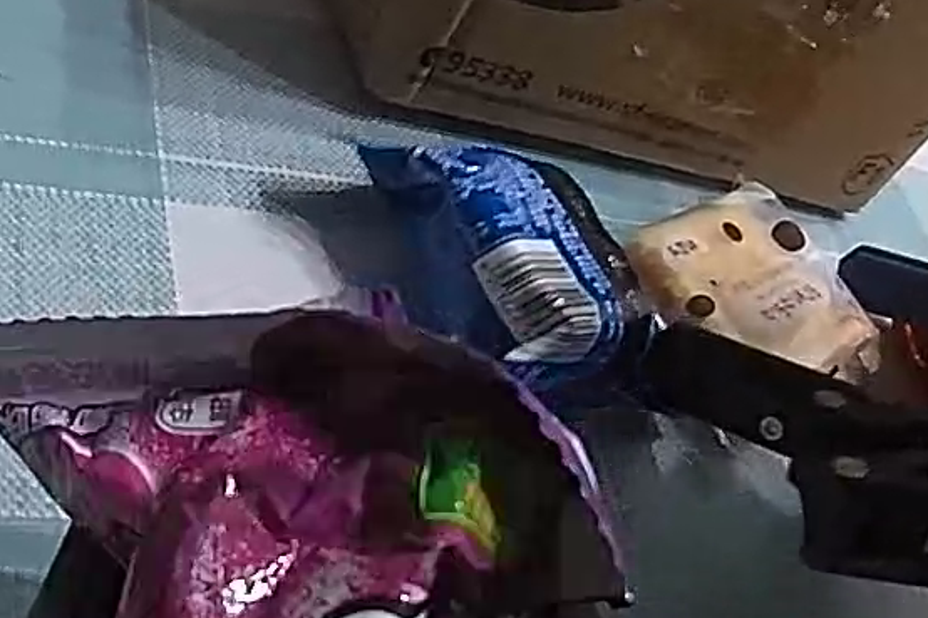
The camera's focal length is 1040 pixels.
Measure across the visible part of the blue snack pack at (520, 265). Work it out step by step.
Physical span ≈ 6.7 cm
Opposite edges: (372, 178), (640, 336)
Span in pixels = √((640 − 372)² + (336 − 178)²) = 311 px
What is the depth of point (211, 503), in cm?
9.7
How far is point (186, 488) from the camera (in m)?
0.099
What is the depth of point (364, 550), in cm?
9.5
